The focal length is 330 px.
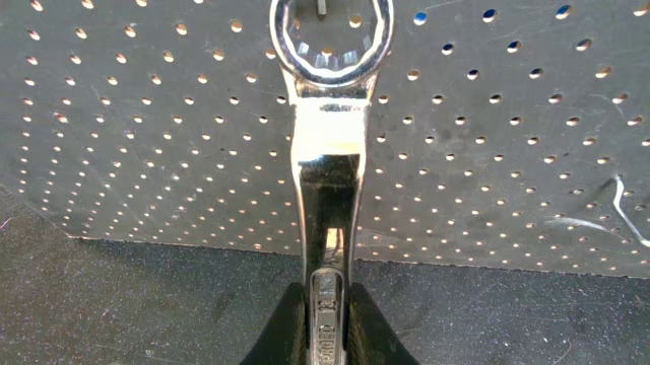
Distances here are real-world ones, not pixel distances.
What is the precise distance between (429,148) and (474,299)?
0.150 meters

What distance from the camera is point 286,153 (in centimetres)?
20.1

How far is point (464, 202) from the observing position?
213mm

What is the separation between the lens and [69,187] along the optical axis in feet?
0.867

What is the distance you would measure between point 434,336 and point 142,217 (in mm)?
259

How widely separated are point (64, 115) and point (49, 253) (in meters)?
0.212

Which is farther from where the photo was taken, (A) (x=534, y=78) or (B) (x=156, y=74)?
(B) (x=156, y=74)

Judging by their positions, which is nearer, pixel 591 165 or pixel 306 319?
pixel 306 319

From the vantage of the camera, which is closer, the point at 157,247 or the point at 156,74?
the point at 156,74

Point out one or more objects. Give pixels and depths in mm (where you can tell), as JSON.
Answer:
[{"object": "pegboard", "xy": [508, 152], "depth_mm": 177}, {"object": "small peg", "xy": [324, 7]}, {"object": "shiny wrench", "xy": [327, 173]}]

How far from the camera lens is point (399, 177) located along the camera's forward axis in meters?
0.204

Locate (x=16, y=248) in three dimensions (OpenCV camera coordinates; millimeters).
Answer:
(-315, 69, 341)

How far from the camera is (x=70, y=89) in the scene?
7.21 inches

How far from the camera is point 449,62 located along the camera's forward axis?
0.468 feet

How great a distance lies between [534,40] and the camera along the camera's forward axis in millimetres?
131

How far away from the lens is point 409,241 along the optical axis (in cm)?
26.0

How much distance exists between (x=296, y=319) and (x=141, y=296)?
27.4 centimetres

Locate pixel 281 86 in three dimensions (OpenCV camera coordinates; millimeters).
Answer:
(-18, -48, 164)
